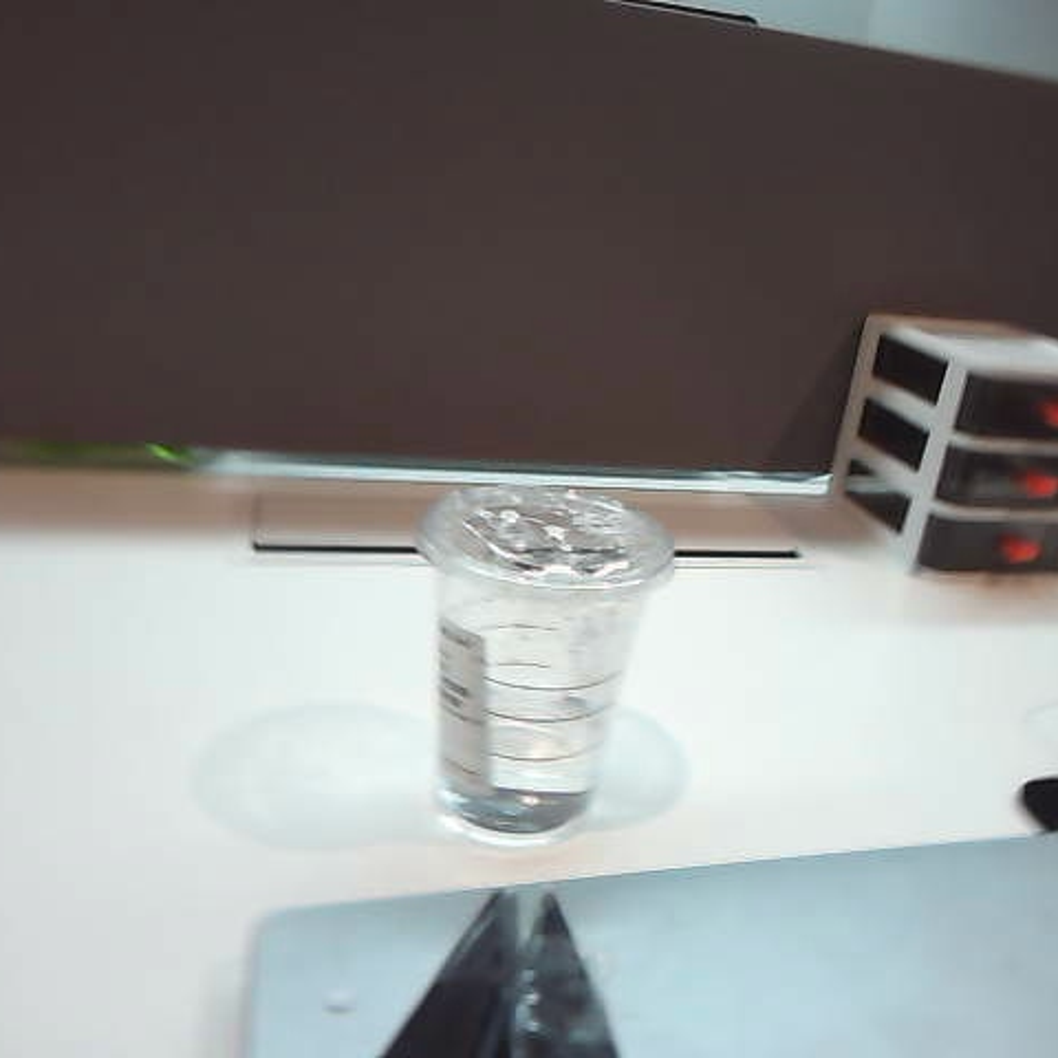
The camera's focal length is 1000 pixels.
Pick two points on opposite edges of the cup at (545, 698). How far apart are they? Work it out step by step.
Real size ≈ 13.9 cm
Edge pixels: (545, 488), (545, 840)
Size in the image = 840 − 488 = 352 px
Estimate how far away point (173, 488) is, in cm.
67.3
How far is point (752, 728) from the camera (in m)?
0.497
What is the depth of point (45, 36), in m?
0.576
